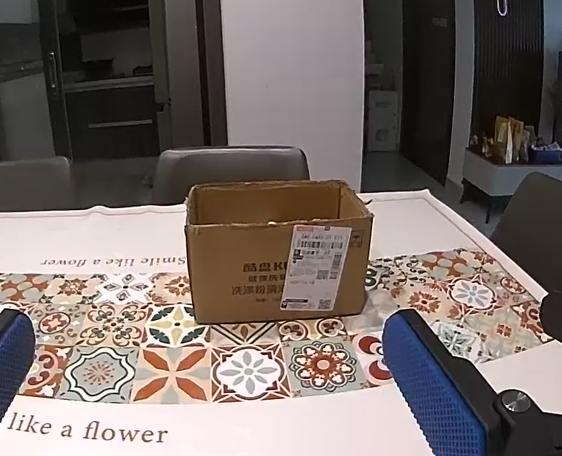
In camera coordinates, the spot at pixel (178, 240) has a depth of 2.6 ft.
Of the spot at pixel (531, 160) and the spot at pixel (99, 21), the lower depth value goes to the spot at pixel (531, 160).
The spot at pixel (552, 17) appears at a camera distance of 7.8 ft.
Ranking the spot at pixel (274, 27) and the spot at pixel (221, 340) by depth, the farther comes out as the spot at pixel (274, 27).
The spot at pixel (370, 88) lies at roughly 12.7 ft from the camera.
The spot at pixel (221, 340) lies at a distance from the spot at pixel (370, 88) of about 12.3 ft.
